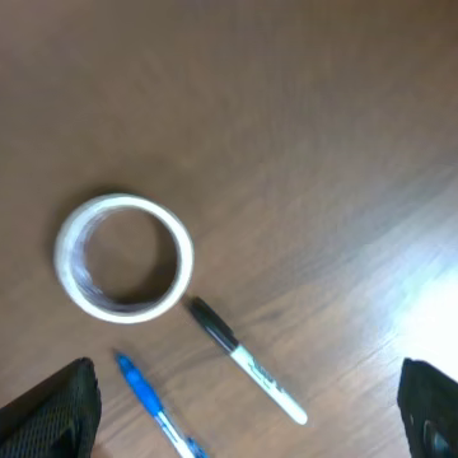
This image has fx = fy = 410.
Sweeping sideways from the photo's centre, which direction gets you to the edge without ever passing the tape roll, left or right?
Right
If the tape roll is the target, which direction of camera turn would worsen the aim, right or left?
Right
